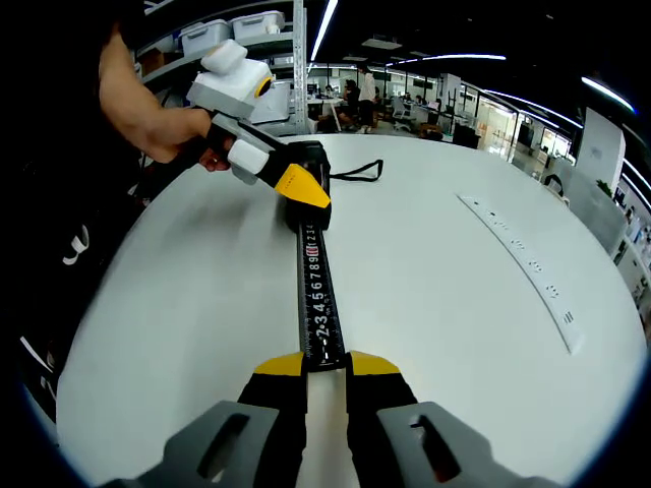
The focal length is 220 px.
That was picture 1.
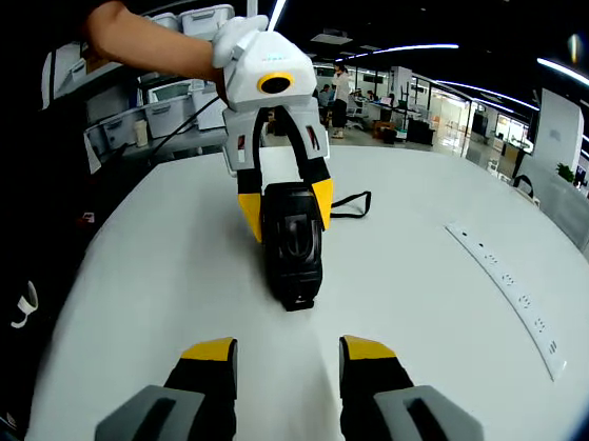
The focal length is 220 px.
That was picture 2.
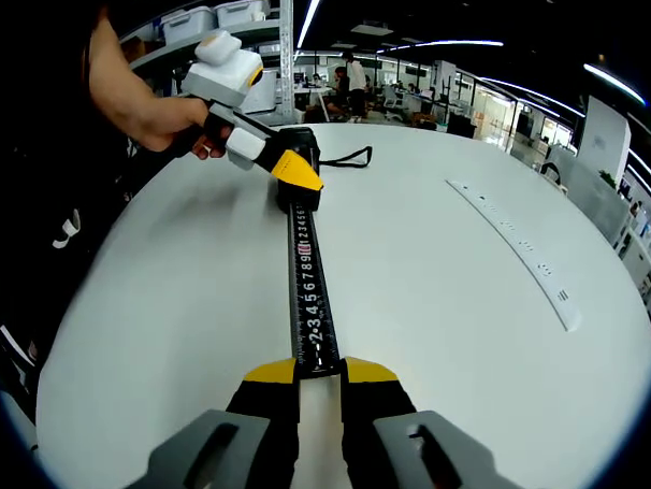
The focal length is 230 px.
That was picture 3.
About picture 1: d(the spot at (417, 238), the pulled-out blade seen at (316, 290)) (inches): 5.2
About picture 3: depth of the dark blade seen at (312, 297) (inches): 5.8
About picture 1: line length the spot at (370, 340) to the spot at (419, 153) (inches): 20.2
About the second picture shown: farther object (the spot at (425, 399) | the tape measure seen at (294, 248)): tape measure seen at (294, 248)
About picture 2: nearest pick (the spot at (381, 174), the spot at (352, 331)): spot at (352, 331)
